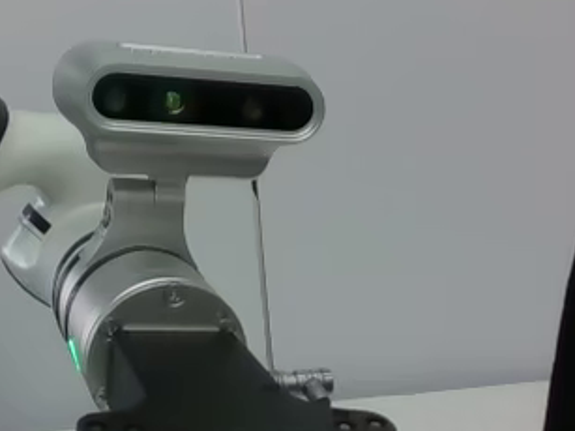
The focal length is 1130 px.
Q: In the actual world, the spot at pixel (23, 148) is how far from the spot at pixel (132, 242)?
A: About 9 cm
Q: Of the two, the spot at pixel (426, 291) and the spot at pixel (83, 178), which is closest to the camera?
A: The spot at pixel (83, 178)
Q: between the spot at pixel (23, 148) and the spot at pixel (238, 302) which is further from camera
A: The spot at pixel (238, 302)
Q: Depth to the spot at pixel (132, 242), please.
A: About 44 cm
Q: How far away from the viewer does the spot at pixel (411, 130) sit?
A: About 83 cm
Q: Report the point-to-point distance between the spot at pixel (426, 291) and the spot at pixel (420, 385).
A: About 7 cm
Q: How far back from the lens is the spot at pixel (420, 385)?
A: About 86 cm
